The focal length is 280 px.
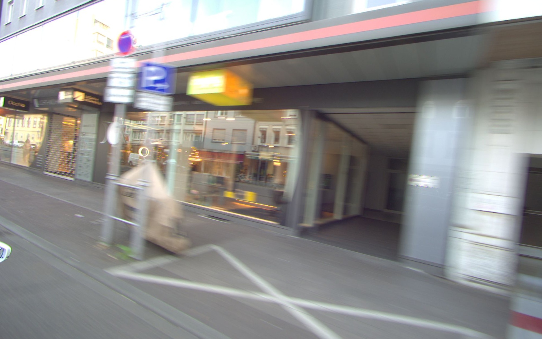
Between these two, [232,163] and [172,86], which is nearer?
[172,86]

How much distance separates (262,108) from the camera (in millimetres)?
7184

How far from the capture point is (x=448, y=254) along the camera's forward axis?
4.90 metres

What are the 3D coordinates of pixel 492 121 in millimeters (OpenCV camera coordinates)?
(3710, -906, 4698)

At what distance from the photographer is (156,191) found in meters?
4.45

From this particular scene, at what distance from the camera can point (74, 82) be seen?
9025mm

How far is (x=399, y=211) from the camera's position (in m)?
15.1

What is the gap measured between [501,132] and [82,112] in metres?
14.3

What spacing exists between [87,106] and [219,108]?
5.65m

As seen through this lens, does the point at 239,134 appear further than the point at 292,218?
Yes

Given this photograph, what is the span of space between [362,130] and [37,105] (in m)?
14.5

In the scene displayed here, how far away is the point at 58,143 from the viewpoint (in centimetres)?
1464

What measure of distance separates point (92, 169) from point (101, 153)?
2.74ft

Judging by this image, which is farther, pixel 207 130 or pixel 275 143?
pixel 275 143

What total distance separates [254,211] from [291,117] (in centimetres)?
324

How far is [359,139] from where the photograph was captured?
33.8 ft

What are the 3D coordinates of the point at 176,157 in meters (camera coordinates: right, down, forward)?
(-3.13, -0.61, 9.14)

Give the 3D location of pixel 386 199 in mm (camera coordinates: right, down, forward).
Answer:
(6350, 1190, 15462)

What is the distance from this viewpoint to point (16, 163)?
53.8 feet

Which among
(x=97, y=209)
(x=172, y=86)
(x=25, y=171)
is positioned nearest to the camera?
(x=172, y=86)

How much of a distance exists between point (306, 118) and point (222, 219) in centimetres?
351

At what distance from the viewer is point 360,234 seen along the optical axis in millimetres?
7791

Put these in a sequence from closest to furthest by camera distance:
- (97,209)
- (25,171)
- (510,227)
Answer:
1. (510,227)
2. (97,209)
3. (25,171)
